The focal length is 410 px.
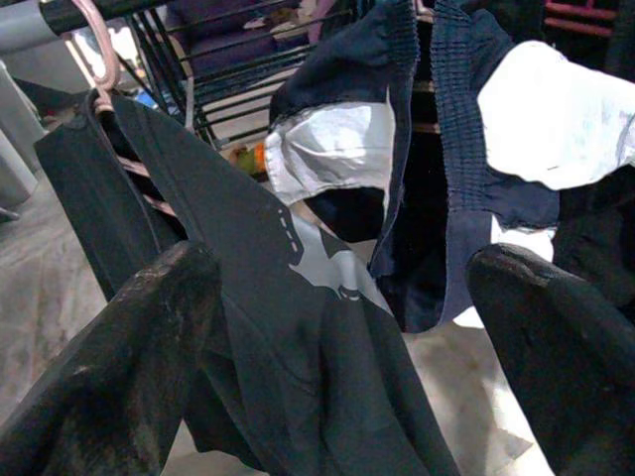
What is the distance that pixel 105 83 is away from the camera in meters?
0.271

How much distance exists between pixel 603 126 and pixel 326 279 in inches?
9.43

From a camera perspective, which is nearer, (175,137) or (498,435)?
(175,137)

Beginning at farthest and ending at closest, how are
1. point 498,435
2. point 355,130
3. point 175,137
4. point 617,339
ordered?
1. point 498,435
2. point 355,130
3. point 175,137
4. point 617,339

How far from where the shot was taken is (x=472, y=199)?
315mm

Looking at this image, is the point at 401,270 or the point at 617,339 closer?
the point at 617,339

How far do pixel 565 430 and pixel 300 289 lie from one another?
26.7cm

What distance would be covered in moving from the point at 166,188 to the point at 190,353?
9.30 inches

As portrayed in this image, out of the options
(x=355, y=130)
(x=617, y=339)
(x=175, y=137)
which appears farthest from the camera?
(x=355, y=130)

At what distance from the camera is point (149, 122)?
0.283 meters

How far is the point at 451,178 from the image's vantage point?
31.3 cm

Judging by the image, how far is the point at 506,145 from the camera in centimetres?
31.2

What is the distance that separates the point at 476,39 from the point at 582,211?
0.663ft

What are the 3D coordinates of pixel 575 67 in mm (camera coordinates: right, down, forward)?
(195, -129, 308)

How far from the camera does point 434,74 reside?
0.306m

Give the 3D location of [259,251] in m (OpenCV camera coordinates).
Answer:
(-0.047, 0.011, 0.317)

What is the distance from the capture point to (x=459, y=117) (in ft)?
1.013

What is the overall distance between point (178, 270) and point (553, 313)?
0.071 meters

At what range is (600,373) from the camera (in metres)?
0.061

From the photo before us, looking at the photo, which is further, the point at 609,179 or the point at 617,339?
the point at 609,179

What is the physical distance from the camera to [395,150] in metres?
0.357

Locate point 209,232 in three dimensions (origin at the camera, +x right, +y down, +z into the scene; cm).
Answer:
(-8.4, -0.3, 31.1)
